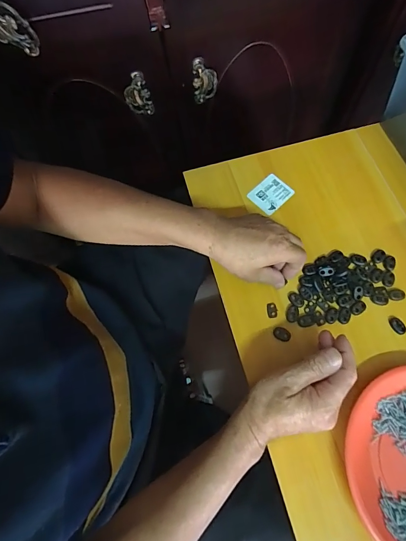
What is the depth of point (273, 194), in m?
0.51
